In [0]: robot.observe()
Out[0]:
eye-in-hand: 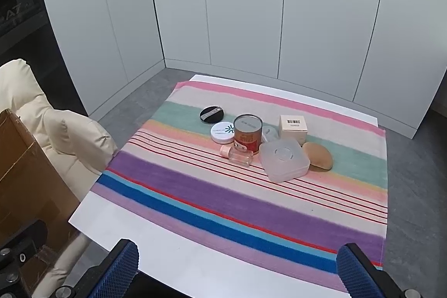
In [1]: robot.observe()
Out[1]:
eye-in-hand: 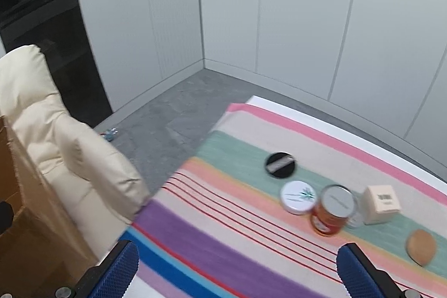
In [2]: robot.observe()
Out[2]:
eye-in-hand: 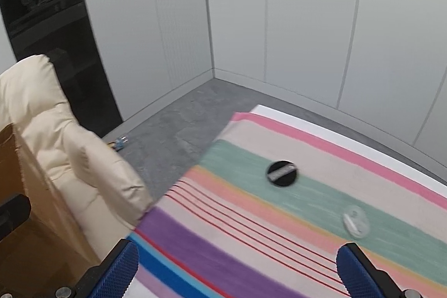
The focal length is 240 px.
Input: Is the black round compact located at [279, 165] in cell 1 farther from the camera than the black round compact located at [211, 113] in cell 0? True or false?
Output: False
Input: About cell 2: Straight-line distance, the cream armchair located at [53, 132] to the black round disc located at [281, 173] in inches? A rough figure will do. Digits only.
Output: 21
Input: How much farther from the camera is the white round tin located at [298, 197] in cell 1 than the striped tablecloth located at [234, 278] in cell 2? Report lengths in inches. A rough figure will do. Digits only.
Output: 2
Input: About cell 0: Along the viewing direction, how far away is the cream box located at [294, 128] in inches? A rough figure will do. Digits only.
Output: 18
